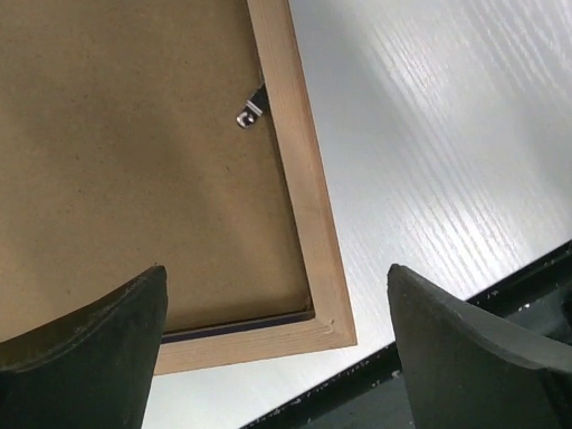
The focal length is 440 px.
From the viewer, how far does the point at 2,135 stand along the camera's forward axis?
0.709ft

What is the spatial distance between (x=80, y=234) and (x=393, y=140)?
0.553 ft

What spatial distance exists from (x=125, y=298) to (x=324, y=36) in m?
0.156

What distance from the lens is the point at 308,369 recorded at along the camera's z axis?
240 millimetres

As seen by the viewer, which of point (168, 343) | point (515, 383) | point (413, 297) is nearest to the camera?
point (515, 383)

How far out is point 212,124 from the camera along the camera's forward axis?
213 millimetres

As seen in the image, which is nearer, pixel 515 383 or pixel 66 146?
pixel 515 383

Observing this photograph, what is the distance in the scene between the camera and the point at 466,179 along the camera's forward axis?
0.225 meters

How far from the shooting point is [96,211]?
0.730ft

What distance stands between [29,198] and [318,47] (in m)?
0.165

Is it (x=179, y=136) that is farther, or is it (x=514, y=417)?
(x=179, y=136)

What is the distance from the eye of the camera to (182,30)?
0.206 metres

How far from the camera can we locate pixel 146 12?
0.205m

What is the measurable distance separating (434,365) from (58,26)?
0.715 ft

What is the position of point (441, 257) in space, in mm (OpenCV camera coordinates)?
(83, 23, 232)

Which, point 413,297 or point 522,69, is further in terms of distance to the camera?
point 522,69

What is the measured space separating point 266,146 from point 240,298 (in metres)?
0.079

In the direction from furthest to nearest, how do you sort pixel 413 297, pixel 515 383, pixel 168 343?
pixel 168 343, pixel 413 297, pixel 515 383

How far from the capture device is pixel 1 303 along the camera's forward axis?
0.231 metres

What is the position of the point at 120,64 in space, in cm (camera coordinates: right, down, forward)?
(-8.1, -7.3, 20.9)

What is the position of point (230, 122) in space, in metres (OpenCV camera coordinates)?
(-0.028, -0.045, 0.213)

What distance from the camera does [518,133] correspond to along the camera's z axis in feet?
0.725

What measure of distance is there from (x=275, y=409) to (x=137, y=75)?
195mm
